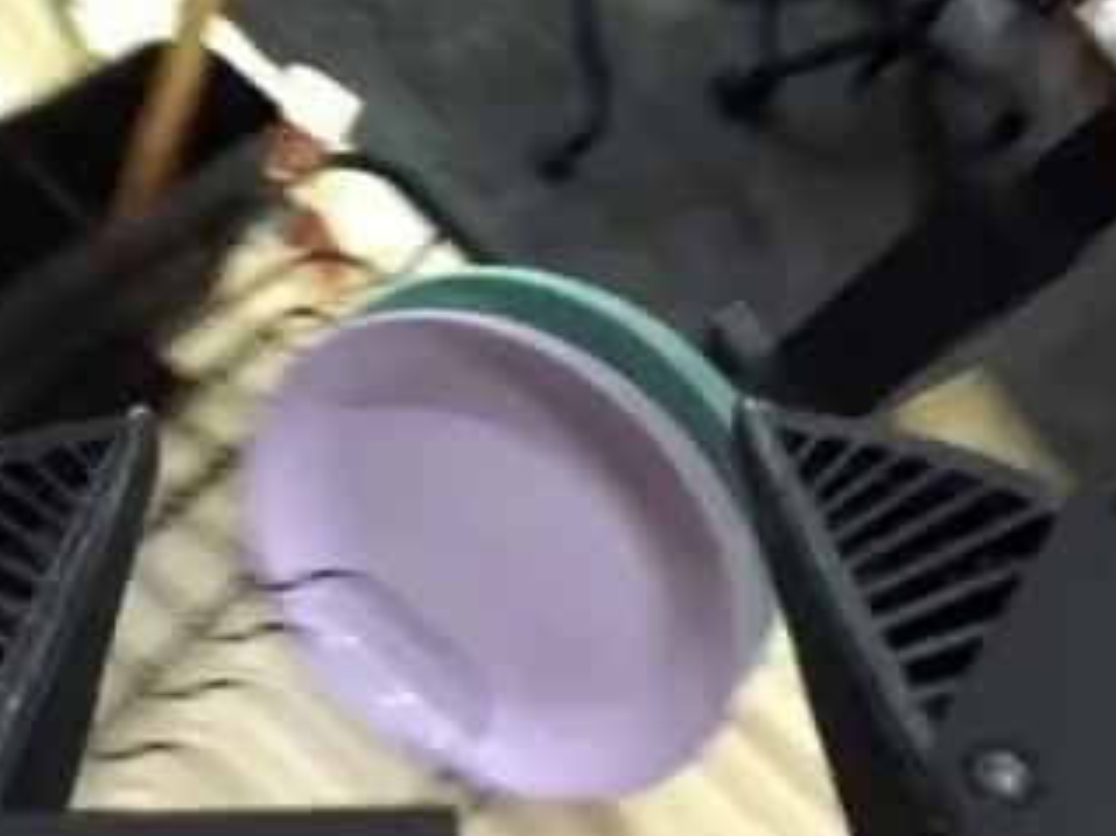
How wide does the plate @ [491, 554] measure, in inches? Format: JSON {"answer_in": 6.9}
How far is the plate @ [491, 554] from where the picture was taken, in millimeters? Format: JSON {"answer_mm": 424}
